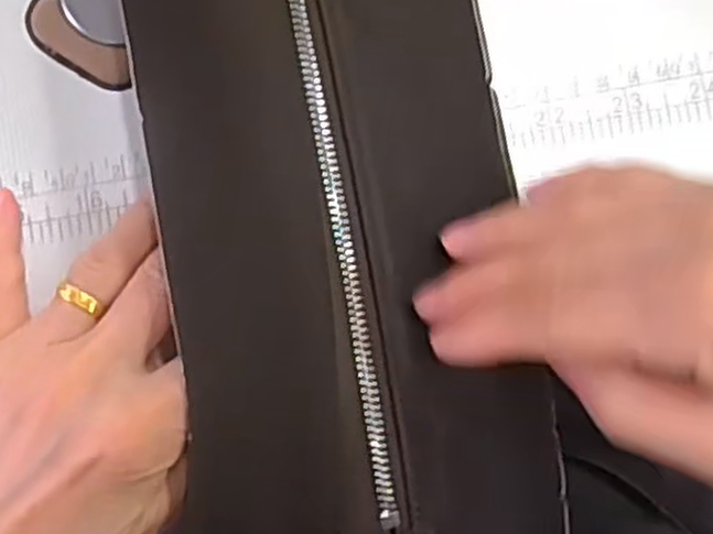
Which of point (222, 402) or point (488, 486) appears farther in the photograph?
point (488, 486)

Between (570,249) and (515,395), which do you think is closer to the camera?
(570,249)

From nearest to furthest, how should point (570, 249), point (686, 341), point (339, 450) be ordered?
point (686, 341) → point (570, 249) → point (339, 450)

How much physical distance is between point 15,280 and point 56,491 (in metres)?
0.063

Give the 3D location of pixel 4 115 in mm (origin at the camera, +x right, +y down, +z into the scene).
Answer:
(-115, -50, 264)

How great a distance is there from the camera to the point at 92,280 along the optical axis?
0.790ft

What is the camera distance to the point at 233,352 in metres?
0.234

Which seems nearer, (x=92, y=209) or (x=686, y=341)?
(x=686, y=341)

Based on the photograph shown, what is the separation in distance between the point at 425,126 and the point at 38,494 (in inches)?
6.12

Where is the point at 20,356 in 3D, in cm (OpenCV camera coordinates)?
(-9.6, 2.5, 23.4)

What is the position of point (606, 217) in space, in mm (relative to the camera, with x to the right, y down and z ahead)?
(65, -14, 224)

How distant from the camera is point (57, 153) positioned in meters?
0.265

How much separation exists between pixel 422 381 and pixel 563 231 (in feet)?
0.221

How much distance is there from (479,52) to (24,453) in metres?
0.183

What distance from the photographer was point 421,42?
0.264 m

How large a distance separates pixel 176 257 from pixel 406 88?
90mm

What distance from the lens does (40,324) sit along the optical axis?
238mm

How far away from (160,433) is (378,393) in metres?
0.072

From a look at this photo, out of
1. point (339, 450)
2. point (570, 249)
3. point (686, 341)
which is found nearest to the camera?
point (686, 341)

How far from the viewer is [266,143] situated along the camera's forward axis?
246 mm

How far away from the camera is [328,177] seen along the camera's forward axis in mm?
265

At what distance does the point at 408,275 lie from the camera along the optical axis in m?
0.265

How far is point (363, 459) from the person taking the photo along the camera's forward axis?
26.5 cm
